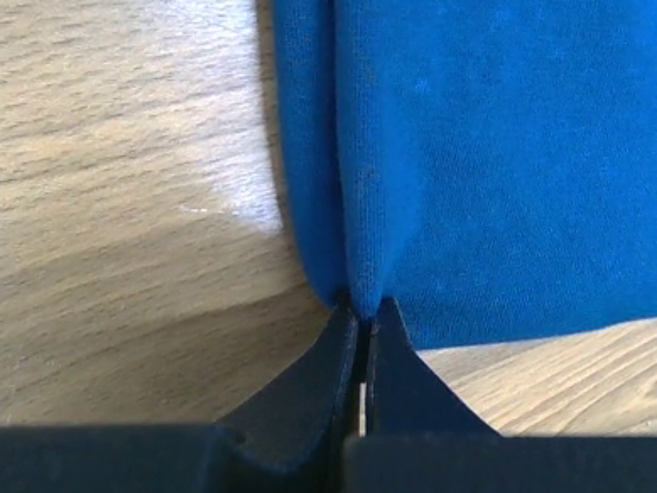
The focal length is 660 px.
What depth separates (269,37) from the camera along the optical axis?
0.129 meters

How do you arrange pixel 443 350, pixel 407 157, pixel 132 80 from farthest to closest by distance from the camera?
pixel 443 350
pixel 407 157
pixel 132 80

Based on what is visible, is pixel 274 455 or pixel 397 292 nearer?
pixel 274 455

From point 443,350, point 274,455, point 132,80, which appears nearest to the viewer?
point 274,455

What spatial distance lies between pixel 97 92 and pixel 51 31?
1.2 centimetres

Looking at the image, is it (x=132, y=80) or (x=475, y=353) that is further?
(x=475, y=353)

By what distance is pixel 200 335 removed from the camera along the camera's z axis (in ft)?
0.461

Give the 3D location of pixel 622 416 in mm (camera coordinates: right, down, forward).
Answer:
(96, 55, 207)

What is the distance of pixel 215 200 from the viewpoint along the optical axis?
0.134 metres

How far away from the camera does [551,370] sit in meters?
0.187

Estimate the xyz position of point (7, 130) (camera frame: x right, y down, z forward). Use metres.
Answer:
(-0.054, -0.020, 0.116)

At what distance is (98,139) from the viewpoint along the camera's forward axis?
0.122 m

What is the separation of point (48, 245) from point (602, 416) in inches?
6.58

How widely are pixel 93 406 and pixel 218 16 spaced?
0.079 meters

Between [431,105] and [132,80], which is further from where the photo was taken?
[431,105]

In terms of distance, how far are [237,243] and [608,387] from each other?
13.1 centimetres

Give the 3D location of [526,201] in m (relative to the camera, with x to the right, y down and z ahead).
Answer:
(0.048, -0.011, 0.157)

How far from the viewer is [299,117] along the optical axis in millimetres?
133

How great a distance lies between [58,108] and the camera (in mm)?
118

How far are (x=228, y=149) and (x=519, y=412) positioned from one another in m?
0.114

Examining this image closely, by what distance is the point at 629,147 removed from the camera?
16.5 centimetres

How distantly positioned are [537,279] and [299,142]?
71mm

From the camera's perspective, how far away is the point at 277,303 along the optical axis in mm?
146
